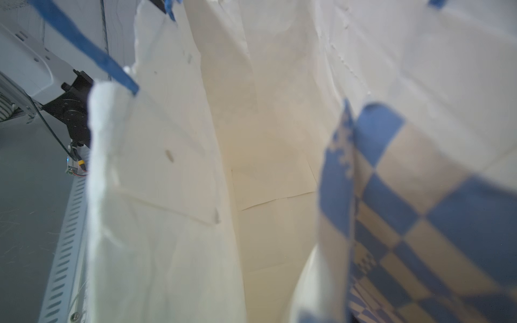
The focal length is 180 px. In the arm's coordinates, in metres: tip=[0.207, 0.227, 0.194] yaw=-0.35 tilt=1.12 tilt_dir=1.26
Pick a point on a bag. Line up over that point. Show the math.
Bag: at (268, 182)
Where the gripper would land: (265, 303)
Gap right in the picture: about 0.009 m
Gap up in the picture: about 0.174 m
Picture right, in the arm's axes = (cos(yaw), sin(yaw)) = (cos(-0.35), sin(-0.35)) = (0.939, -0.343)
Picture up, in the arm's axes = (-sin(yaw), cos(yaw)) = (0.343, 0.939)
Move = gap right * picture right + gap up * picture up = 0.009 * (0.939, -0.343) + 0.174 * (0.343, 0.939) = (0.068, 0.160) m
New position = tip + move = (0.207, 0.227) + (0.068, 0.160) = (0.275, 0.387) m
Distance to move = sqrt(0.068^2 + 0.160^2) = 0.174 m
Lined up before the move (within 0.02 m)? 0.174 >= 0.02, so no
